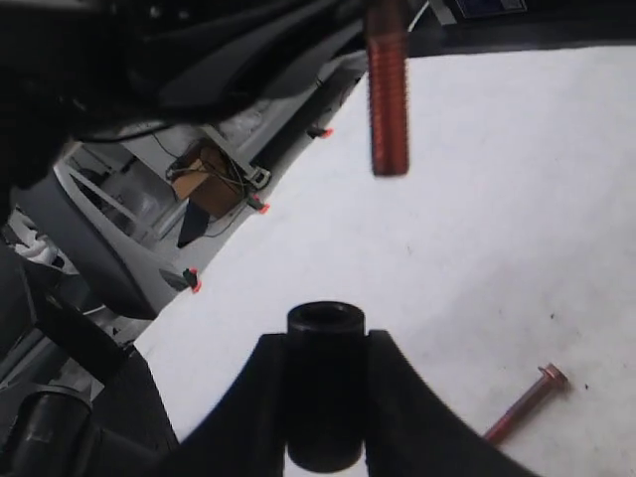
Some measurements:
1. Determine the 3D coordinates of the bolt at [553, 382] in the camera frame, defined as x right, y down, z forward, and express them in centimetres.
(15.4, 10.9, 32.6)
